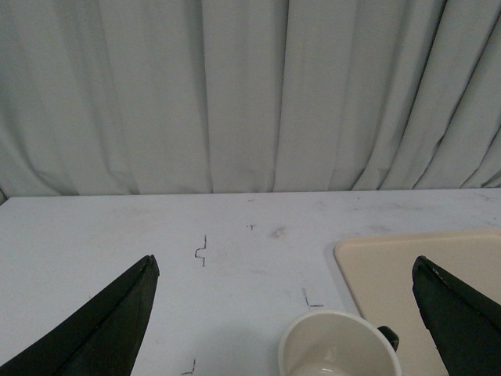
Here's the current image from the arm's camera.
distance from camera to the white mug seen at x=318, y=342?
30.3 cm

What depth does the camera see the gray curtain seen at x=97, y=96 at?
49.1 cm

